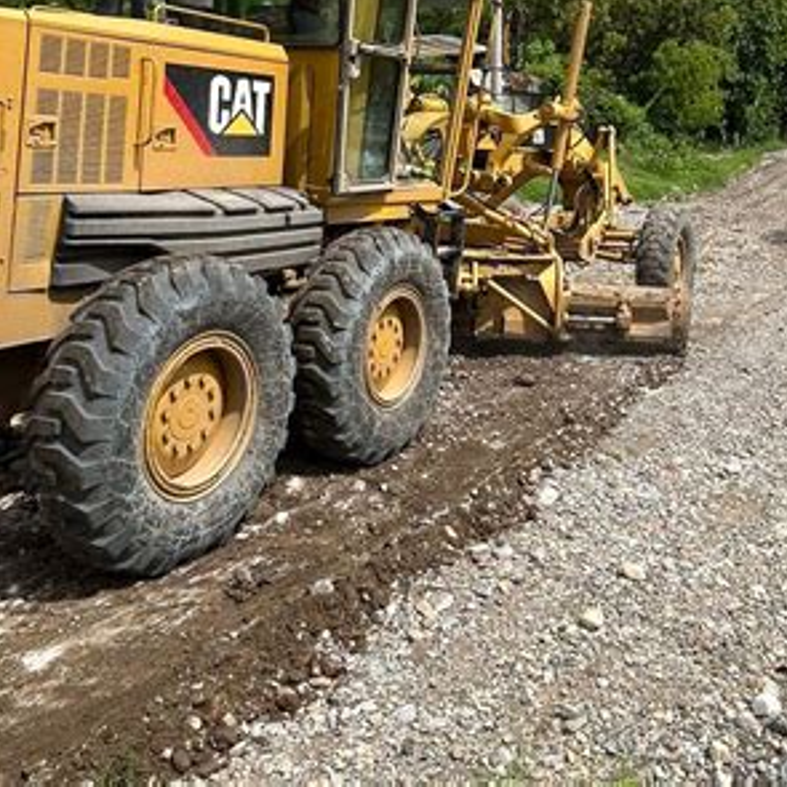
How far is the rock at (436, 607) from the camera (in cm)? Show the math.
Edges: (422, 620), (452, 594)
True size ≈ 14.5 cm
Size in pixels = √((452 - 422)² + (620 - 594)²) = 40 px
Focal length ≈ 1150 px
Depth = focal length × true size / size in pixels = 1150 × 14.5 / 40 = 416.9 cm
